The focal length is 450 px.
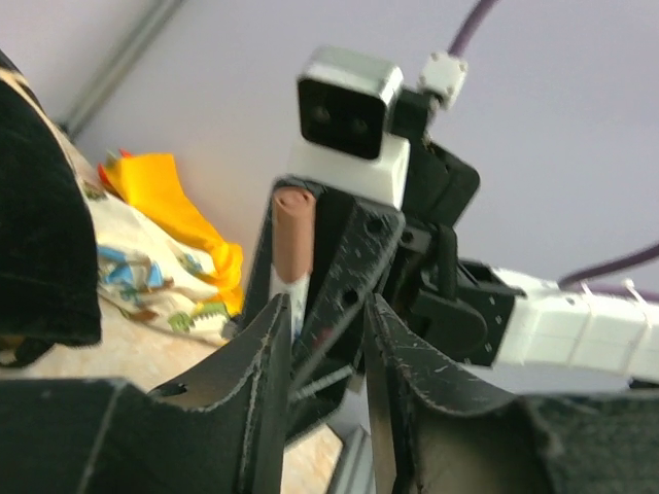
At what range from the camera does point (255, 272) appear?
19.0 centimetres

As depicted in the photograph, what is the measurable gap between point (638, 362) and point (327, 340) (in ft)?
0.890

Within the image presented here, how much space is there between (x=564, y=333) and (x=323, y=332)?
21.8cm

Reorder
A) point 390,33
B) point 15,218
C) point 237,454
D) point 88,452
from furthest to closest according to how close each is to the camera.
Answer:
1. point 390,33
2. point 15,218
3. point 237,454
4. point 88,452

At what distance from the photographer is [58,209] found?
312 millimetres

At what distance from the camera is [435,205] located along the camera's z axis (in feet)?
0.923

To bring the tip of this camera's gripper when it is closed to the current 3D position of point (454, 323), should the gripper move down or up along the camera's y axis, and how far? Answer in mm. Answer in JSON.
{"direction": "down", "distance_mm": 29}

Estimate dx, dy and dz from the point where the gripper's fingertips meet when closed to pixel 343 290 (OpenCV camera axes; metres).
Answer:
(0.006, -0.001, 0.035)

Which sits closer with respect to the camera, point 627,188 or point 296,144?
point 296,144

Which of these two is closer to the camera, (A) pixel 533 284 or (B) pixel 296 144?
(B) pixel 296 144

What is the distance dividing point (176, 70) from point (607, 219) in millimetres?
712

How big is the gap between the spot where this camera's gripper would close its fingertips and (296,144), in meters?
0.100

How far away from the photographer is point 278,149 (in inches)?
28.64

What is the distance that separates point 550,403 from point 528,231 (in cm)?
66.2

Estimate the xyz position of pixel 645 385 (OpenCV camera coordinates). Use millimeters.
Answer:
(244, 107, 341)

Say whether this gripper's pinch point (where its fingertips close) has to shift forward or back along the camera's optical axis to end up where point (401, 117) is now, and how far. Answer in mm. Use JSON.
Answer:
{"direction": "forward", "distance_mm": 49}

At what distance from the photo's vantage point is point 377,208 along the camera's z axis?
0.193 m

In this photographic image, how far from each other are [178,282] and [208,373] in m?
0.450

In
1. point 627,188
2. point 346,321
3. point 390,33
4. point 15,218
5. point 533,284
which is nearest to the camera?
point 346,321

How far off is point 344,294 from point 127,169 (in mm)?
588

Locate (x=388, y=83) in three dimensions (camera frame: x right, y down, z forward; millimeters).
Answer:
(25, -68, 185)

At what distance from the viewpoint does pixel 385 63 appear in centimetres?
19.1

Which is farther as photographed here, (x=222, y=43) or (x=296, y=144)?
(x=222, y=43)

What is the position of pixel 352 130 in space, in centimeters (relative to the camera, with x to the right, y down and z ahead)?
(1.0, -5.3, 20.1)

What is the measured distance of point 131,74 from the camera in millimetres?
776

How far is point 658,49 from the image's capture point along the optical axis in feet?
1.889

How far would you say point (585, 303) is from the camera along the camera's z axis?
0.312 metres
